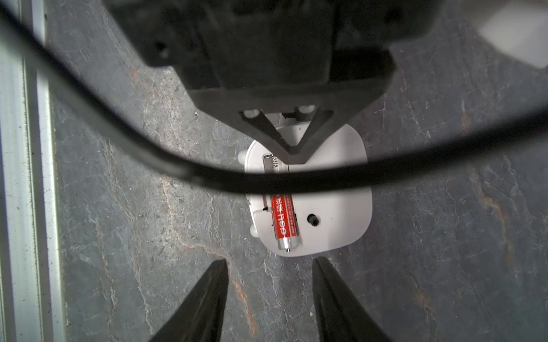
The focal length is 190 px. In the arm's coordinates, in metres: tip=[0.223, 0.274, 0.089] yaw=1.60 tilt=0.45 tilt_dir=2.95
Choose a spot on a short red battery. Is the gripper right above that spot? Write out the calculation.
Short red battery: at (283, 219)
Where the gripper would land: (264, 236)
Offset right in the image ≈ 0.013 m
Offset up in the image ≈ 0.014 m
Image right, in the arm's axes = (cos(yaw), sin(yaw)) = (cos(1.60), sin(1.60)) = (-0.029, 1.000)
Image up, in the arm's axes = (-sin(yaw), cos(yaw)) = (-1.000, -0.029)
Move = offset right × image right + offset up × image up = 0.013 × (-0.029, 1.000) + 0.014 × (-1.000, -0.029) = (-0.014, 0.013) m
New position = tip + move = (0.223, 0.274) + (-0.014, 0.013) = (0.209, 0.287) m
Length of the move = √((-0.014)² + 0.013²) = 0.019 m
Lined up (within 0.02 m)? 0.019 < 0.02, so yes
